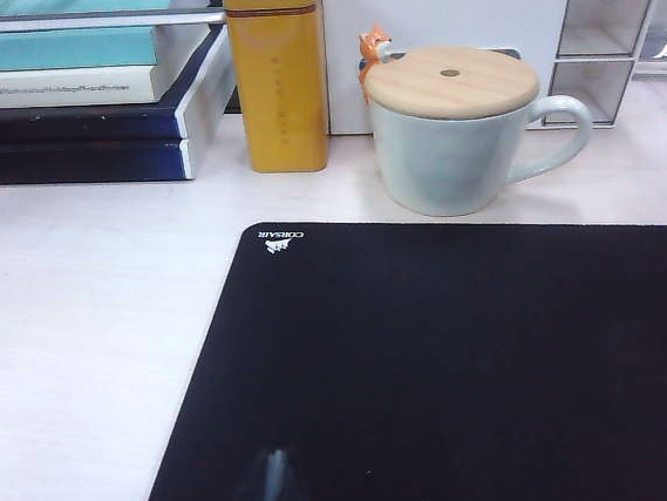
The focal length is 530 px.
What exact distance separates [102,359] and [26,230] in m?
0.15

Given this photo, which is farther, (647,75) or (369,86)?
(647,75)

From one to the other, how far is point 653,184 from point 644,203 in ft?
0.09

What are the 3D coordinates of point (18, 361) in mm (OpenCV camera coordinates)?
(-159, 56, 267)

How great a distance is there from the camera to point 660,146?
1.339ft

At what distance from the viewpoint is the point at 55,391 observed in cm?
25.2

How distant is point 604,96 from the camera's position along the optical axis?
0.41m

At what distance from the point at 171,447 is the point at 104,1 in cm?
37.6

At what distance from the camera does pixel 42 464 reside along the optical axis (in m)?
0.22

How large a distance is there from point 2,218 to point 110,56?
14.0cm

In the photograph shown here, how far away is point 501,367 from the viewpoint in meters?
0.24

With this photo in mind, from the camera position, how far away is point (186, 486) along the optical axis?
0.679 feet

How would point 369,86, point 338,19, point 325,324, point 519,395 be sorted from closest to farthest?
point 519,395 → point 325,324 → point 369,86 → point 338,19

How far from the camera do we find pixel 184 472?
8.33 inches

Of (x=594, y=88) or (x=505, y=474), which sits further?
(x=594, y=88)

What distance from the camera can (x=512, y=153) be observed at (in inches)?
13.11

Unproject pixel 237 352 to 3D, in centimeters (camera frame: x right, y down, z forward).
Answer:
(-4.7, 5.0, 26.0)

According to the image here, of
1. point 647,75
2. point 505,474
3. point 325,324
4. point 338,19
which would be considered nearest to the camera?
point 505,474

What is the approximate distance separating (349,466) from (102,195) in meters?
0.29

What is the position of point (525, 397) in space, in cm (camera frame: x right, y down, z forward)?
(8.3, 6.3, 23.2)

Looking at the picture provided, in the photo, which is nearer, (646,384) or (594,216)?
(646,384)

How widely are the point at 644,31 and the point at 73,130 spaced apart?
419 mm

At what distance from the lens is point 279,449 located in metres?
0.22
